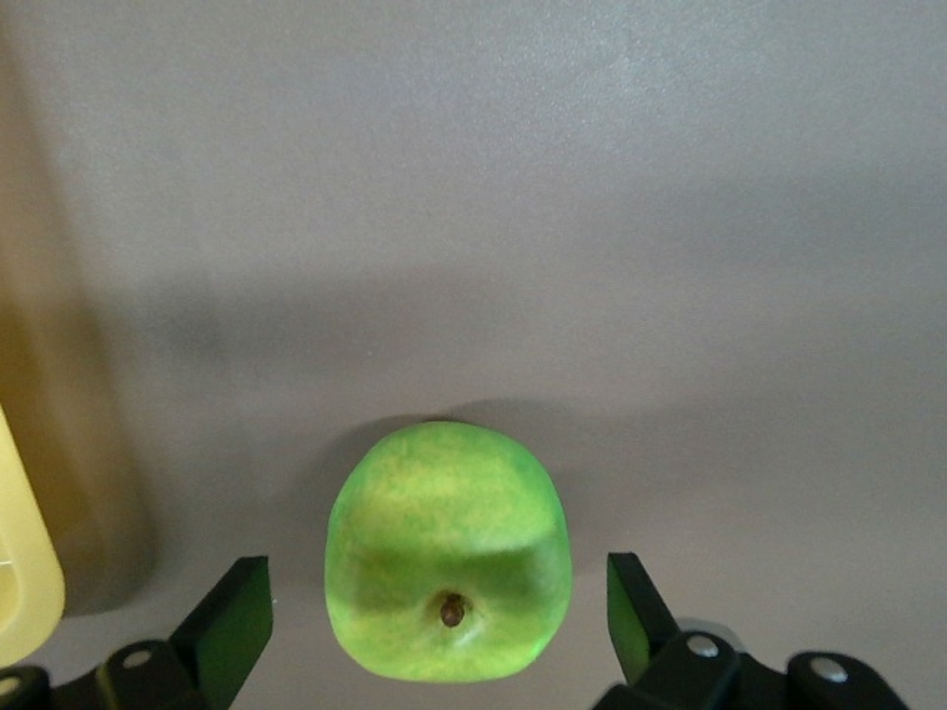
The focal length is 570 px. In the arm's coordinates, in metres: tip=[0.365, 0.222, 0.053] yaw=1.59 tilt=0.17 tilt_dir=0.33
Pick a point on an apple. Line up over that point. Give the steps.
Apple: at (444, 549)
Where the gripper would land: (439, 565)
Error right in the picture ≈ 0.002 m
Error up in the picture ≈ 0.011 m
Picture right, in the arm's axes = (cos(yaw), sin(yaw)) = (cos(1.59), sin(1.59)) = (-0.019, 1.000)
Picture up, in the arm's axes = (-sin(yaw), cos(yaw)) = (-1.000, -0.019)
Move = error right × picture right + error up × picture up = 0.002 × (-0.019, 1.000) + 0.011 × (-1.000, -0.019) = (-0.011, 0.002) m
Target = tip + move = (0.365, 0.222) + (-0.011, 0.002) = (0.354, 0.224) m
Distance to move = √((-0.011)² + 0.002²) = 0.011 m
Lined up to begin with (within 0.02 m)? 0.011 < 0.02, so yes
